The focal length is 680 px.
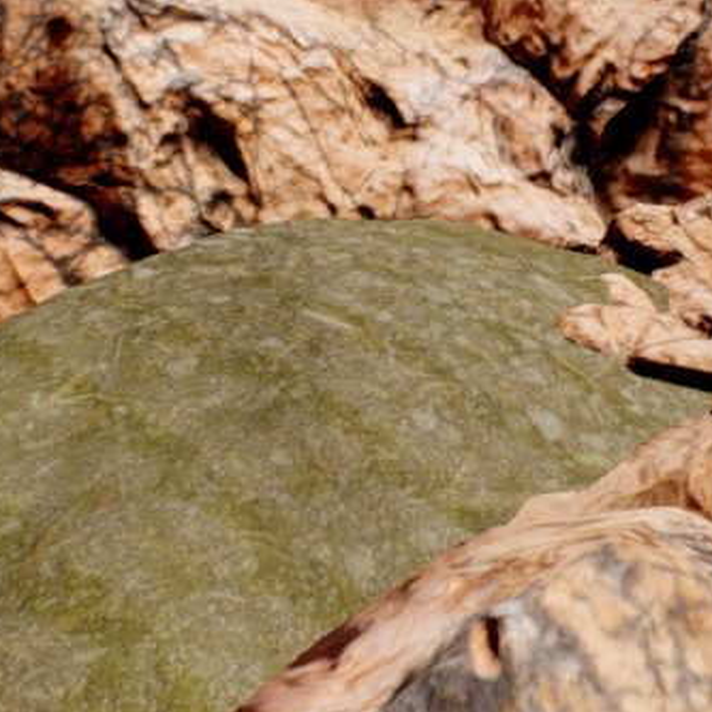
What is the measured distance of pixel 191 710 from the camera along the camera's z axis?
11023 mm

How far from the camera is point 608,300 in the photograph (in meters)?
23.3

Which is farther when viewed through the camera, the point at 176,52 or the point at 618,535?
the point at 176,52

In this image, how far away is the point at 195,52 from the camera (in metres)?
26.9

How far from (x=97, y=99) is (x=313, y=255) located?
10067mm

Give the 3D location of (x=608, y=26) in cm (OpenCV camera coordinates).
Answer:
(1372, -1798, 3361)

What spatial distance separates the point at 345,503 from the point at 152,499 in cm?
377

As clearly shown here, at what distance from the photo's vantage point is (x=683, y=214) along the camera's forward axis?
1060 inches

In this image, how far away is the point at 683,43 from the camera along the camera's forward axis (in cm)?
3496

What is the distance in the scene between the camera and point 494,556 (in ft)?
20.0

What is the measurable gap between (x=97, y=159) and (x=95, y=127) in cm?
121

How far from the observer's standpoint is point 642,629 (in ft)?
14.7

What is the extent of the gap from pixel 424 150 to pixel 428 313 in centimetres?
1459

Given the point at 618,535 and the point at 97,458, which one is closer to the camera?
the point at 618,535

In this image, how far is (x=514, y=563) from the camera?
5.59 meters

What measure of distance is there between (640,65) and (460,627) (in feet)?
123

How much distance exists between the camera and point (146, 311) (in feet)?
72.6

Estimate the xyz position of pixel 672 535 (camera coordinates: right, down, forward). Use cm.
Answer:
(256, 143, 544)

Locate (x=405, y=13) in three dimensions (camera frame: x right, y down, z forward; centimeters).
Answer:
(304, -2145, 4024)

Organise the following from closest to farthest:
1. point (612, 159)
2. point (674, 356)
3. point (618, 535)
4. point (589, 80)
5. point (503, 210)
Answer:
point (618, 535)
point (674, 356)
point (503, 210)
point (589, 80)
point (612, 159)

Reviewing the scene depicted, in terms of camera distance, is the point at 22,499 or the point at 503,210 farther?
the point at 503,210

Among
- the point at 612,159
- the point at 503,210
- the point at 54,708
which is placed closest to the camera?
the point at 54,708

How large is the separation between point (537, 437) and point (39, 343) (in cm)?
1413
